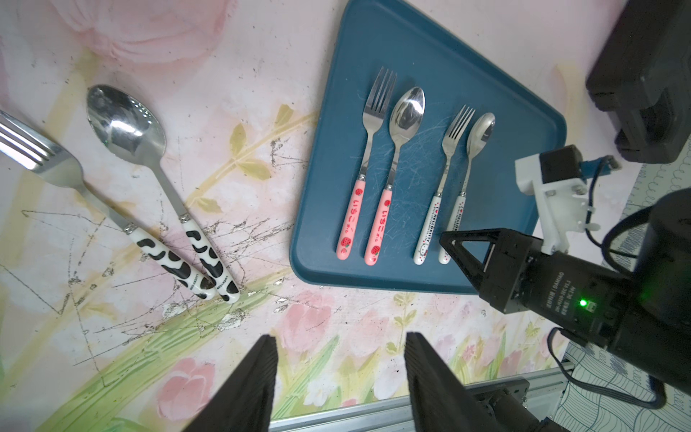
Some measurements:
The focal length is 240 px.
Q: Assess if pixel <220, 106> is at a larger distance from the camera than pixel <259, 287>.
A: no
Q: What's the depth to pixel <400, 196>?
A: roughly 28.1 cm
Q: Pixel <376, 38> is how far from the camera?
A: roughly 23.2 cm
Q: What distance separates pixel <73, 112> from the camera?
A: roughly 16.7 cm
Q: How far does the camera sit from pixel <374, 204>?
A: roughly 27.0 cm
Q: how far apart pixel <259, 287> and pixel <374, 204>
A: roughly 14.6 cm
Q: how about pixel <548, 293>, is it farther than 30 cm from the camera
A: no
